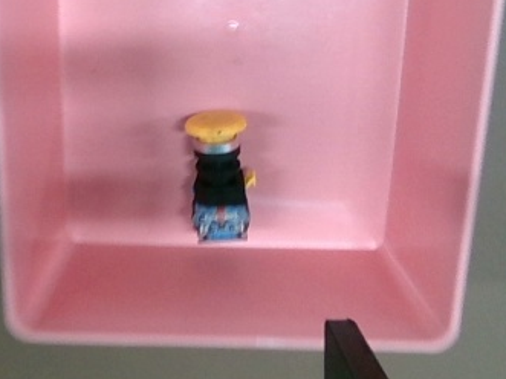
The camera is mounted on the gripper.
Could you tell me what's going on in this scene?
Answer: A pink plastic bin is seen from above on a grey surface, holding one small item with a yellow cap, a black middle and a blue end. The rest of the bin is empty. A dark tip, probably part of the gripper, pokes in at the bottom edge.
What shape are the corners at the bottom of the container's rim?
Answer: Rounded
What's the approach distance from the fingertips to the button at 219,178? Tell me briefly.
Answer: 205 millimetres from the fingertips.
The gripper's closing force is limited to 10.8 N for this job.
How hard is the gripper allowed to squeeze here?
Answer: It may squeeze with up to 10.8 N of force.
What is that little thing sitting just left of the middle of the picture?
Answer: A push-button switch, by its look
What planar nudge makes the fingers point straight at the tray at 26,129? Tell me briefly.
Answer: Jog 78 millimetres left and 34 millimetres up.
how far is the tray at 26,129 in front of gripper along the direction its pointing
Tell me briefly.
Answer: 171 millimetres from the fingertips.
